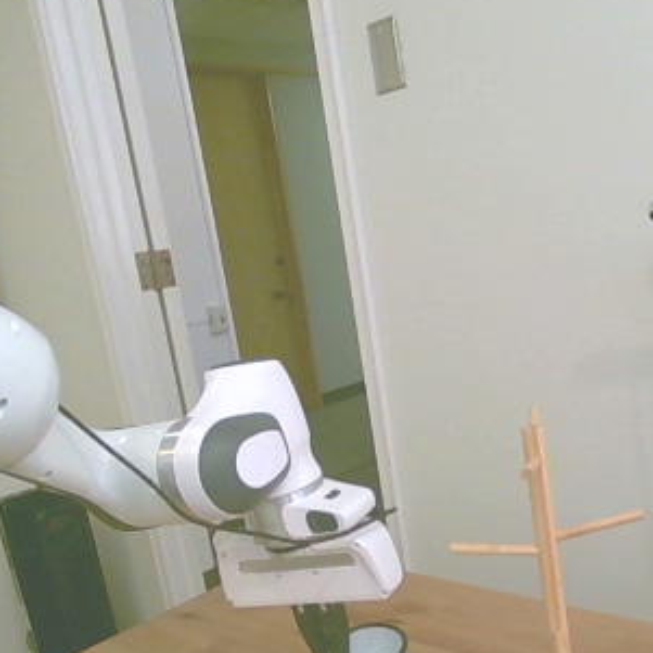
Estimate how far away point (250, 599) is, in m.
0.898
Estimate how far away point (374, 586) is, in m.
0.831
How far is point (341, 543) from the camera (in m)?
0.820
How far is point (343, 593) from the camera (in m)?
0.848
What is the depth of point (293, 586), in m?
0.870
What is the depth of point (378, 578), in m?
0.823
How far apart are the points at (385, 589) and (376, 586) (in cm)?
0.9
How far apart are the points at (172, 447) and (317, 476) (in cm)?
15.7
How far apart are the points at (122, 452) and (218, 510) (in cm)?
10.8
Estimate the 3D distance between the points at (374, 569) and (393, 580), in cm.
2.5
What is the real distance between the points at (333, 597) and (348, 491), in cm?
10.8
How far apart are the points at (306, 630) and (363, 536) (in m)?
0.147
